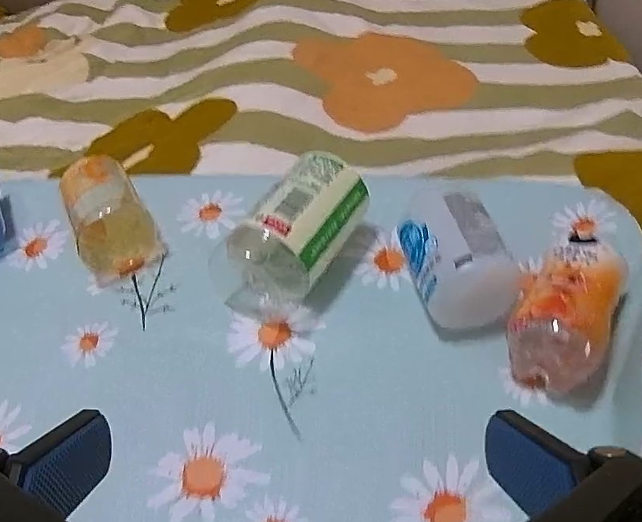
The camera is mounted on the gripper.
How far is the daisy tablecloth at (x=205, y=375) from where the picture was taken? Answer in a sentence. Answer 'unknown' if you can't see it.
The z-distance from the camera to the daisy tablecloth at (x=205, y=375) is 352 mm.
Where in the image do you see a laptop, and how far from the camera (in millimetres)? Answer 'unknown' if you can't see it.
unknown
